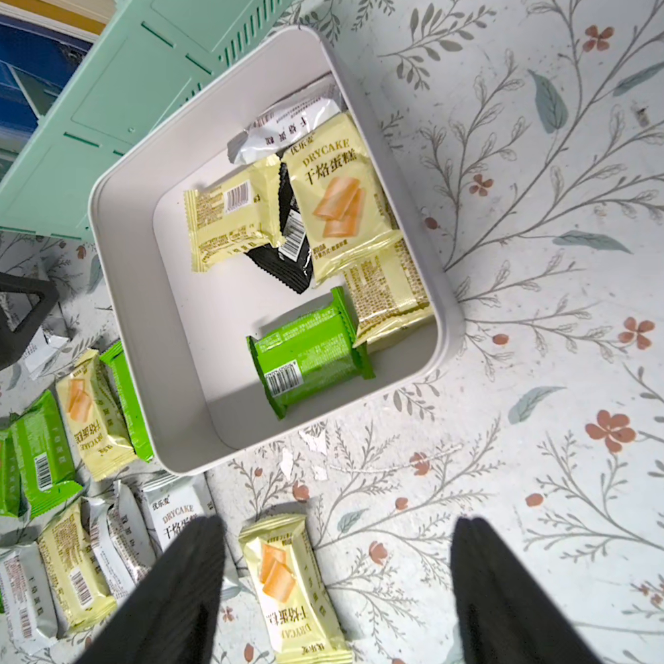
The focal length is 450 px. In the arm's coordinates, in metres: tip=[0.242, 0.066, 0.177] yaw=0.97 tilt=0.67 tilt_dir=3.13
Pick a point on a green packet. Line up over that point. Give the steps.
Green packet: at (50, 485)
Spot straight below the gripper: (468, 406)
Gap right in the image: about -0.323 m
Gap up in the image: about -0.079 m
Image right, in the arm's axes = (cos(yaw), sin(yaw)) = (cos(0.97), sin(0.97)) = (0.565, 0.825)
Image up, in the arm's axes = (-sin(yaw), cos(yaw)) = (-0.825, 0.565)
Move = gap right * image right + gap up * image up = -0.323 * (0.565, 0.825) + (-0.079) * (-0.825, 0.565) = (-0.117, -0.311) m
Goal = tip + move = (0.242, 0.066) + (-0.117, -0.311) = (0.125, -0.245) m
Length of the move = sqrt((-0.117)^2 + (-0.311)^2) = 0.332 m
Already lined up (within 0.02 m)? 0.332 >= 0.02, so no
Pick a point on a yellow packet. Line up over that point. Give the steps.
Yellow packet: at (233, 211)
Spot straight below the gripper: (468, 406)
Gap right in the image: about -0.137 m
Gap up in the image: about 0.108 m
Image right, in the arm's axes = (cos(yaw), sin(yaw)) = (cos(0.97), sin(0.97)) = (0.565, 0.825)
Image up, in the arm's axes = (-sin(yaw), cos(yaw)) = (-0.825, 0.565)
Move = gap right * image right + gap up * image up = -0.137 * (0.565, 0.825) + 0.108 * (-0.825, 0.565) = (-0.167, -0.052) m
Goal = tip + move = (0.242, 0.066) + (-0.167, -0.052) = (0.075, 0.014) m
Length of the move = sqrt((-0.167)^2 + (-0.052)^2) = 0.175 m
Already lined up (within 0.02 m)? 0.175 >= 0.02, so no
